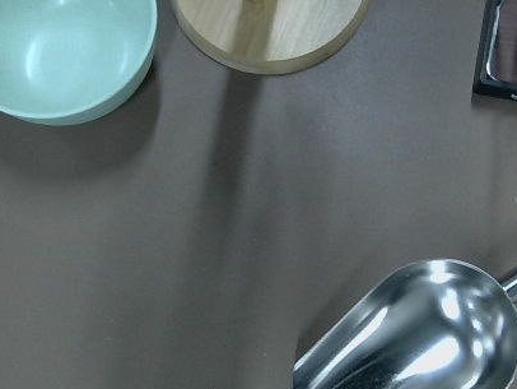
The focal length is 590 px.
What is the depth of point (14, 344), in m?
0.393
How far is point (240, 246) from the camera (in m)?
0.405
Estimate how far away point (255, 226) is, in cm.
40.7
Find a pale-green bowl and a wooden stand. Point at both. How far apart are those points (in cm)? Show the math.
Pale-green bowl: at (50, 28), depth ~ 42.1 cm
Wooden stand: at (268, 12), depth ~ 42.2 cm
Gap across the image ~ 15.6 cm
Depth gap = 42.2 - 42.1 = 0.1 cm
Distance = sqrt(gap across the image**2 + depth gap**2) = sqrt(15.6**2 + 0.1**2) = 15.6 cm
